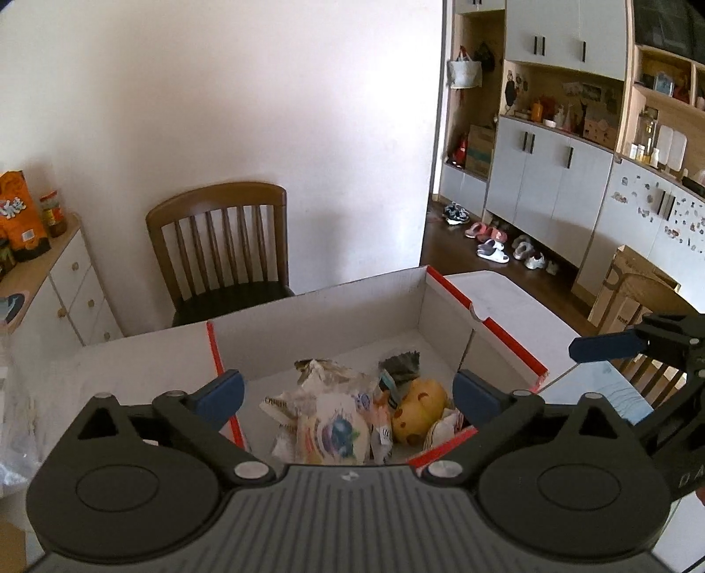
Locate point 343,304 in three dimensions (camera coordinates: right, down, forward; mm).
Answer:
(-6, 12, 392)

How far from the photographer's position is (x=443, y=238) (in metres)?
2.451

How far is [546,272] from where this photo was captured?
6.773 feet

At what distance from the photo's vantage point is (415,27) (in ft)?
2.789

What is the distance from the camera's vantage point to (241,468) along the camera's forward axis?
0.197ft

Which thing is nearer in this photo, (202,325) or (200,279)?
(202,325)

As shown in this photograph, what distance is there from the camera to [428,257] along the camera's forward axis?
2.222 m

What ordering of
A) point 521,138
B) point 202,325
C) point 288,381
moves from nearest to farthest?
point 288,381 < point 202,325 < point 521,138

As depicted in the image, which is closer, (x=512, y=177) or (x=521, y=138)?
(x=521, y=138)

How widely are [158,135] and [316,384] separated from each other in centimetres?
91.2

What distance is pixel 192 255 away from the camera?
1.012 m

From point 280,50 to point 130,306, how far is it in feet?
3.316

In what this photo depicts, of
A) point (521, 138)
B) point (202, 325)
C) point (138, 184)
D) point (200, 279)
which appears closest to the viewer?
point (202, 325)

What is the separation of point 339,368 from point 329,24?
39.85 inches

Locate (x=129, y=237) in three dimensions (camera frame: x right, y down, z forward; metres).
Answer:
(-0.722, -0.187, 0.905)

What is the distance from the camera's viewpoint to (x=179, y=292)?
3.346 ft

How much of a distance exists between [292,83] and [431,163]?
2.041 ft

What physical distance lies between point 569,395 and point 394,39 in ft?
3.687

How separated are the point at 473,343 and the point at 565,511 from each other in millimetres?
340

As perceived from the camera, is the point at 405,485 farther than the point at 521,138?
No

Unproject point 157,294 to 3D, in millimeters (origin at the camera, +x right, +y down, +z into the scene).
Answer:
(-691, 0, 1056)

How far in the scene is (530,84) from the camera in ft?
6.362

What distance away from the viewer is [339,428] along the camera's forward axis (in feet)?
0.795
